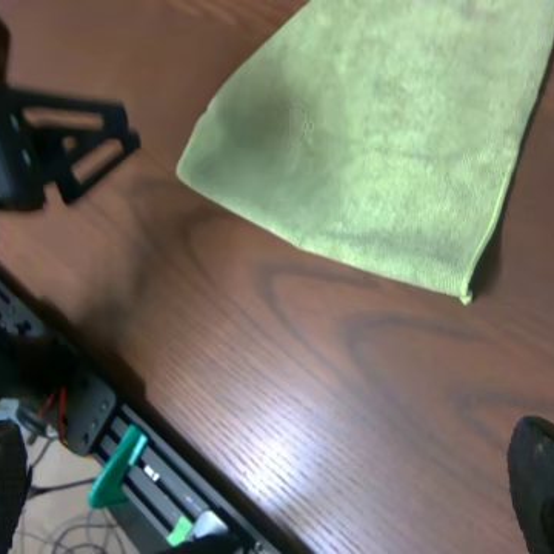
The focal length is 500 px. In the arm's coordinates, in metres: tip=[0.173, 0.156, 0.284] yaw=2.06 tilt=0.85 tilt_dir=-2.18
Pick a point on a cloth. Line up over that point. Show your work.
Cloth: pixel (354, 140)
Where the gripper would land: (454, 439)
Gap right in the image: about -0.058 m
Gap up in the image: about 0.249 m
Image right, in the arm's axes = (cos(yaw), sin(yaw)) = (cos(2.06), sin(2.06)) = (-0.470, 0.883)
Image up, in the arm's axes = (-sin(yaw), cos(yaw)) = (-0.883, -0.470)
Move = gap right * image right + gap up * image up = -0.058 * (-0.470, 0.883) + 0.249 * (-0.883, -0.470) = (-0.193, -0.168) m
New position = tip + move = (0.173, 0.156) + (-0.193, -0.168) = (-0.020, -0.012) m
Length of the move = sqrt((-0.193)^2 + (-0.168)^2) = 0.256 m
Lined up to begin with (within 0.02 m)? 0.256 >= 0.02, so no
